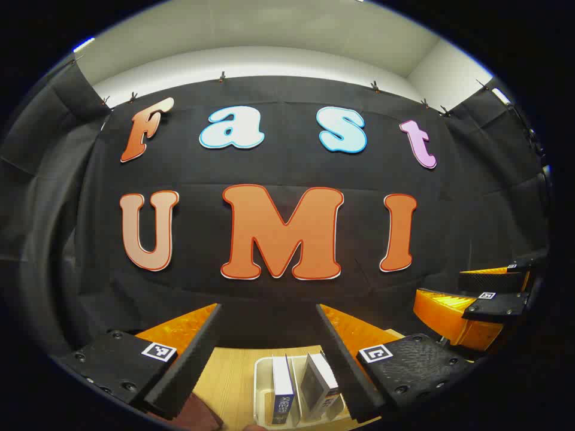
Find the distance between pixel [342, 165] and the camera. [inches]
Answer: 23.9 inches from the camera.
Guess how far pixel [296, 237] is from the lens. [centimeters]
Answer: 55.2 centimeters, roughly.
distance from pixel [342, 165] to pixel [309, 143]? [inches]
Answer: Somewhere around 5.4 inches.
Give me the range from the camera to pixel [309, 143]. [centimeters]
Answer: Roughly 60.0 centimeters from the viewpoint.
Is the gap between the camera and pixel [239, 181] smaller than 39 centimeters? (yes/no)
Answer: No
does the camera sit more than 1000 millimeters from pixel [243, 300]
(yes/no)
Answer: No
